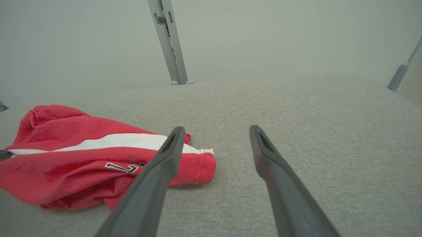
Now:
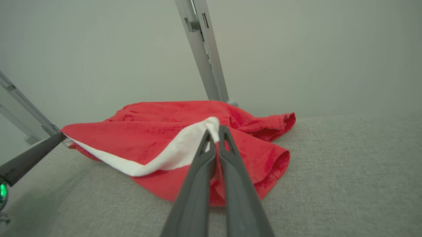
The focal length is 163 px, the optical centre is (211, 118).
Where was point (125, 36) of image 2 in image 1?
[101, 23]
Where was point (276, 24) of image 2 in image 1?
[219, 26]
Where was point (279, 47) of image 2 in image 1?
[222, 42]
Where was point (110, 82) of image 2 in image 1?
[81, 63]
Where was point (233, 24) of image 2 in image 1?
[191, 23]
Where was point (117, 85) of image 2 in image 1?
[88, 67]
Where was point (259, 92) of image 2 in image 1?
[210, 75]
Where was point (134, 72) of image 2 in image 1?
[106, 56]
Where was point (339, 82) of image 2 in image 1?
[261, 68]
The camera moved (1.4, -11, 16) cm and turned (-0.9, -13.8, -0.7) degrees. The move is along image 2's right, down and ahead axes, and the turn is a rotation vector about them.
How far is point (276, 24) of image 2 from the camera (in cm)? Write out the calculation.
In image 1: (219, 26)
Lens distortion: small
With the camera's turn undone = (219, 26) rotated by (0.9, 13.8, 0.7) degrees = (261, 19)
Shift in x = 261 − 276 = -15 px
Pixels from centre = 261 − 211 = 50 px
Depth = (focal length × move right − pixels from centre × move ahead) ÷ shift = (163 × 1.4 − 50 × 16) ÷ (-15) = (228.2 − 800) ÷ (-15) = -571.8 ÷ (-15) = 38.1 cm
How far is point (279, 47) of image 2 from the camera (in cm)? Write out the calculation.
In image 1: (222, 42)
Lens distortion: small
With the camera's turn undone = (222, 42) rotated by (0.9, 13.8, 0.7) degrees = (264, 35)
Shift in x = 264 − 279 = -15 px
Pixels from centre = 264 − 211 = 53 px
Depth = (focal length × move right − pixels from centre × move ahead) ÷ shift = (163 × 1.4 − 53 × 16) ÷ (-15) = (228.2 − 848) ÷ (-15) = -619.8 ÷ (-15) = 41.3 cm
